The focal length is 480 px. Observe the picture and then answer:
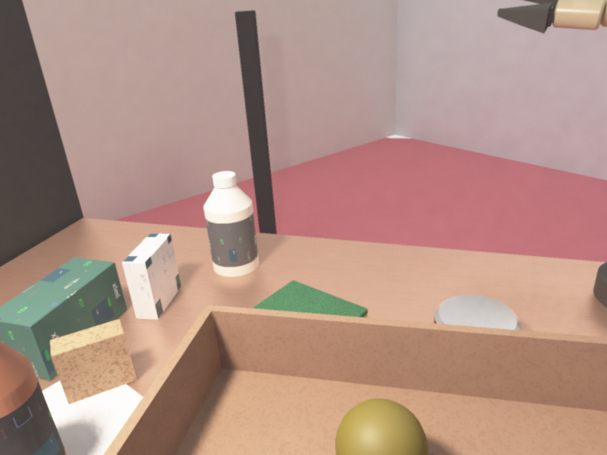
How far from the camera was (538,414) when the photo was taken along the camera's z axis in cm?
41.8

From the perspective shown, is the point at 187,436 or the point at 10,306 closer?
the point at 187,436

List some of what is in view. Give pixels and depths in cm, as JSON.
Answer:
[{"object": "box", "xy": [60, 310], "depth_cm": 50.4}, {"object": "bottle", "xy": [230, 228], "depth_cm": 63.7}]

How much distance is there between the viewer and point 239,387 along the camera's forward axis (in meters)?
0.470

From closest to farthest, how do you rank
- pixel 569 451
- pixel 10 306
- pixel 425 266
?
pixel 569 451
pixel 10 306
pixel 425 266

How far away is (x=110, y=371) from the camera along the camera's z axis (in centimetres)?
47.4

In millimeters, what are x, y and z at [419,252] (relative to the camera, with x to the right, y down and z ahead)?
(169, 37, 697)

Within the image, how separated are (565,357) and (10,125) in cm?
80.2

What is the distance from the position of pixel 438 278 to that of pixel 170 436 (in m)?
0.386

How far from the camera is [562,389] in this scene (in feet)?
1.366

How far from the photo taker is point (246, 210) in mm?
642

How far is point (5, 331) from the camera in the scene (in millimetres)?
485

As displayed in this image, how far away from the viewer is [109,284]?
0.574m

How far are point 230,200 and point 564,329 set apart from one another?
0.422 m

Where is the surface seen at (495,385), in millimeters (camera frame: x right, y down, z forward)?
(172, 141, 430)

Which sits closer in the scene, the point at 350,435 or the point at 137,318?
the point at 350,435

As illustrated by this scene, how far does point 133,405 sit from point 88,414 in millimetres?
41

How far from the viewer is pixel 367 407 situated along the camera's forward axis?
0.344 m
